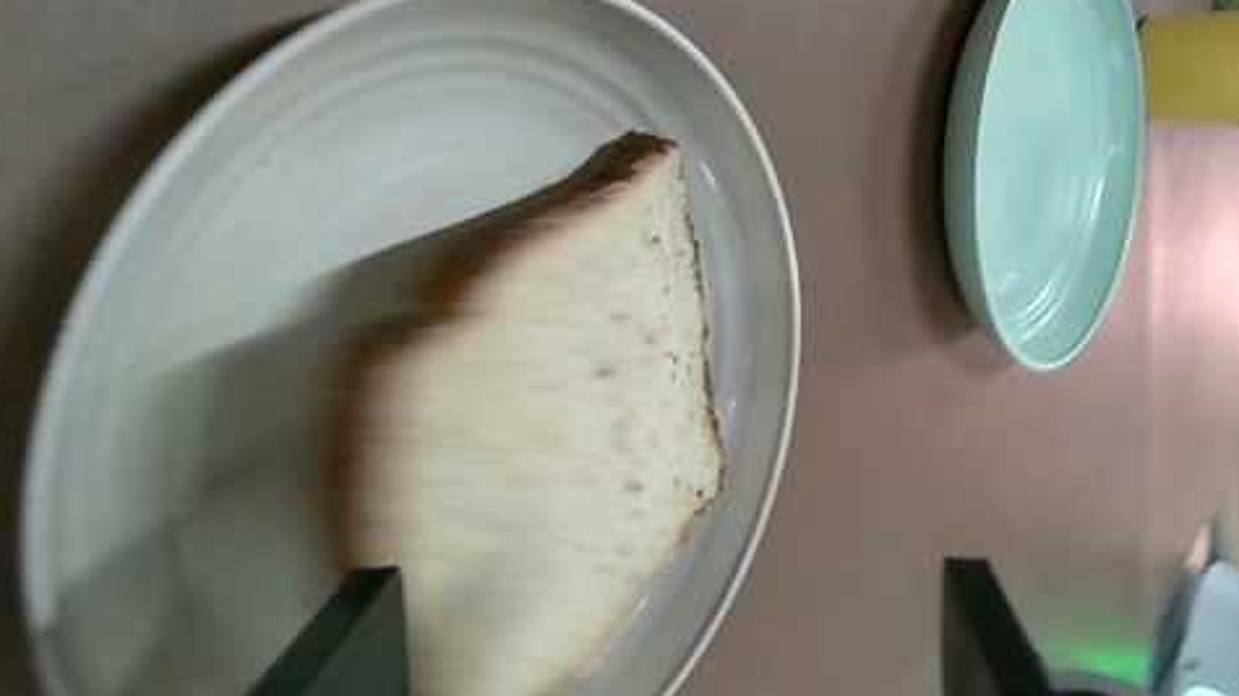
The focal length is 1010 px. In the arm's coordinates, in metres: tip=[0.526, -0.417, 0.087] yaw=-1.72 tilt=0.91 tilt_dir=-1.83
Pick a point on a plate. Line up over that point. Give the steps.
Plate: pixel (215, 248)
Where the gripper would land: (541, 530)
Gap right in the image ~ -0.028 m
Gap up in the image ~ 0.050 m
Image right, in the arm's axes = (cos(yaw), sin(yaw)) = (cos(-1.72), sin(-1.72)) = (-0.149, -0.989)
Image up, in the arm's axes = (-sin(yaw), cos(yaw)) = (0.989, -0.149)
Move = gap right * image right + gap up * image up = -0.028 * (-0.149, -0.989) + 0.050 * (0.989, -0.149) = (0.054, 0.020) m
New position = tip + move = (0.526, -0.417) + (0.054, 0.020) = (0.580, -0.397) m
Distance to move = sqrt(0.054**2 + 0.020**2) = 0.058 m
Lined up already (within 0.02 m)? 0.058 >= 0.02, so no
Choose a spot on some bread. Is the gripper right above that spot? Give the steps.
Bread: pixel (538, 457)
Where the gripper would land: (541, 530)
Gap right in the image ~ 0.001 m
Gap up in the image ~ 0.012 m
Image right, in the arm's axes = (cos(yaw), sin(yaw)) = (cos(-1.72), sin(-1.72)) = (-0.149, -0.989)
Image up, in the arm's axes = (-sin(yaw), cos(yaw)) = (0.989, -0.149)
Move = gap right * image right + gap up * image up = 0.001 * (-0.149, -0.989) + 0.012 * (0.989, -0.149) = (0.012, -0.003) m
New position = tip + move = (0.526, -0.417) + (0.012, -0.003) = (0.538, -0.420) m
Distance to move = sqrt(0.012**2 + (-0.003)**2) = 0.012 m
Lined up (within 0.02 m)? 0.012 < 0.02, so yes
